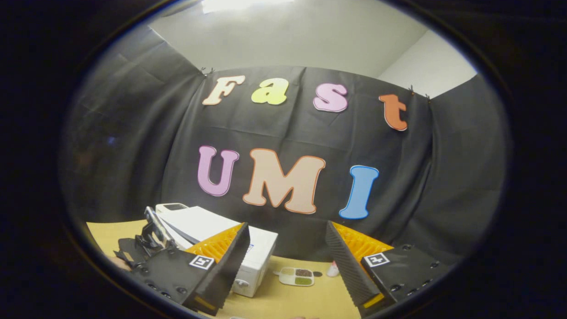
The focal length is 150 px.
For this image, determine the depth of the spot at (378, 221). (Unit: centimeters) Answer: Depth: 56.5 centimeters.
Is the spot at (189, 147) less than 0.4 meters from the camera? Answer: no
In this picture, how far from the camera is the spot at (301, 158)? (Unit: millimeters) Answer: 676 millimeters or so.
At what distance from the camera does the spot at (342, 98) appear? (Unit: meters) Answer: Estimated at 0.680 meters.
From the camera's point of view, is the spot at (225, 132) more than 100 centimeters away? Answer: no
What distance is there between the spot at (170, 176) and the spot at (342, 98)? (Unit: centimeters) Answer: Straight line: 121.1 centimeters.
